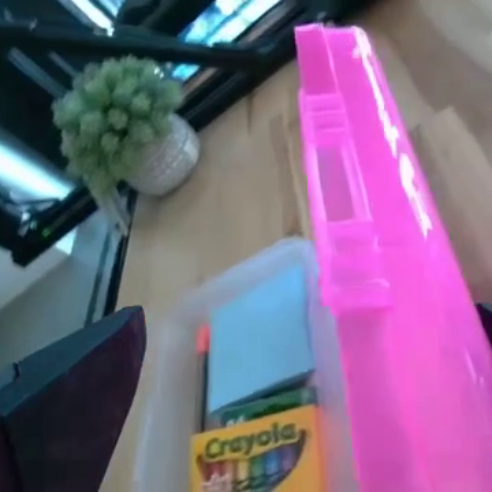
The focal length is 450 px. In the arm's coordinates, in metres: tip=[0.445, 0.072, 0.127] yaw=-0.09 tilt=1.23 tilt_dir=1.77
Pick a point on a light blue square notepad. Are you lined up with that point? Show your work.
Light blue square notepad: at (258, 342)
Where the gripper would land, going straight down: (490, 466)
Gap right in the image ≈ -0.095 m
Gap up in the image ≈ 0.077 m
Image right, in the arm's axes = (cos(yaw), sin(yaw)) = (cos(-0.09), sin(-0.09)) = (0.996, -0.090)
Image up, in the arm's axes = (-sin(yaw), cos(yaw)) = (0.090, 0.996)
Move = gap right · image right + gap up · image up = -0.095 · (0.996, -0.090) + 0.077 · (0.090, 0.996) = (-0.088, 0.085) m
Goal = tip + move = (0.445, 0.072) + (-0.088, 0.085) = (0.357, 0.157) m
Distance to move = √((-0.088)² + 0.085²) = 0.122 m
Lined up (within 0.02 m)? 0.122 ≥ 0.02, so no
